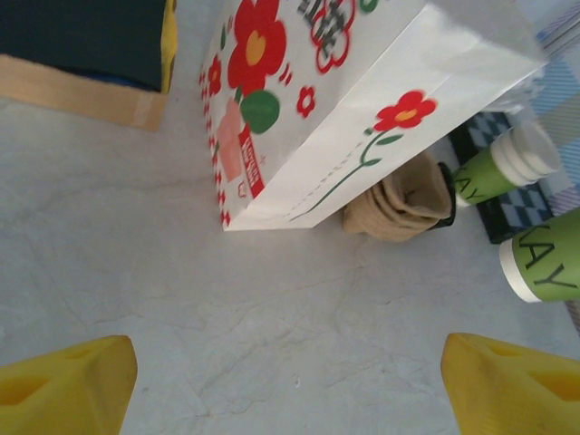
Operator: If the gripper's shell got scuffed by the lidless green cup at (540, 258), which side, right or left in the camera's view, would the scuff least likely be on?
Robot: left
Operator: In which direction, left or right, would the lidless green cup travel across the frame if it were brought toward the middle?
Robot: left
